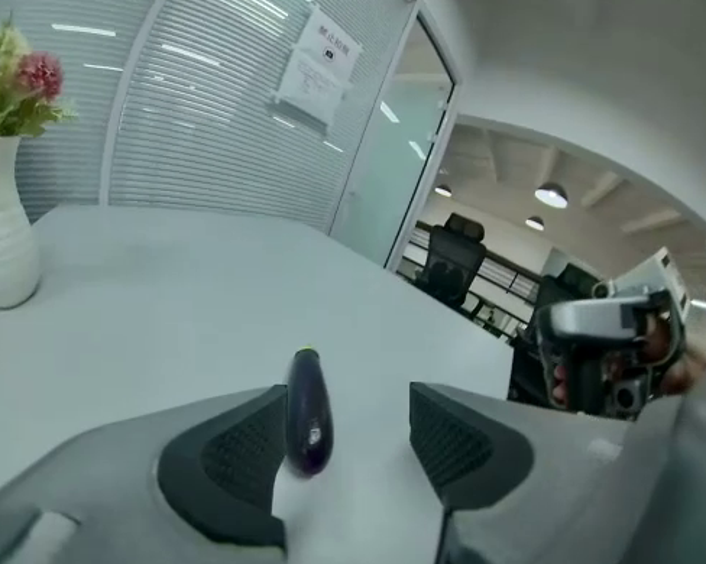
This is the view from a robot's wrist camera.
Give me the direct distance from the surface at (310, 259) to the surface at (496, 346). 57.3 cm.
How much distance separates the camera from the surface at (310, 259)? 63.5 cm.
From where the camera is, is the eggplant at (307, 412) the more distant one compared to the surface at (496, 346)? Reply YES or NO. NO.
